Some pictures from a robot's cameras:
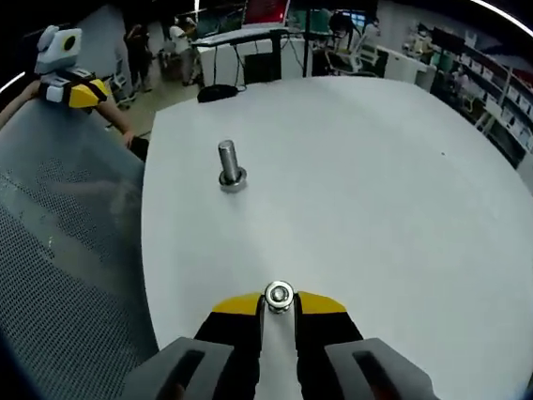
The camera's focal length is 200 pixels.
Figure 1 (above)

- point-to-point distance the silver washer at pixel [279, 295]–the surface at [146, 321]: 18 cm.
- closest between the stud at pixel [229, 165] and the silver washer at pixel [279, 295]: The silver washer.
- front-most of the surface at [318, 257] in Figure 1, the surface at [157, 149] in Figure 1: The surface at [318, 257] in Figure 1.
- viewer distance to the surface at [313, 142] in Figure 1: 33 cm.
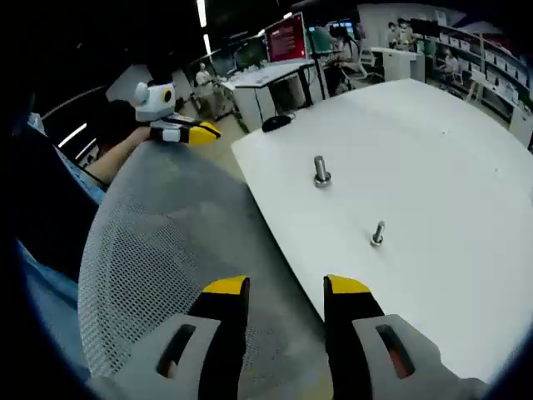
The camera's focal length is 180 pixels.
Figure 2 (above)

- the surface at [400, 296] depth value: 19 cm.
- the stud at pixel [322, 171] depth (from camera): 34 cm.
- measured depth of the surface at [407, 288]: 19 cm.
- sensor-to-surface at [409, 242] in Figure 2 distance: 23 cm.
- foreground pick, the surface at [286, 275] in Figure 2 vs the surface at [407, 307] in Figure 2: The surface at [407, 307] in Figure 2.
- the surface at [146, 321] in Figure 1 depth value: 17 cm.
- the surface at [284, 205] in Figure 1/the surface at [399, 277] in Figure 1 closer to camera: The surface at [399, 277] in Figure 1.
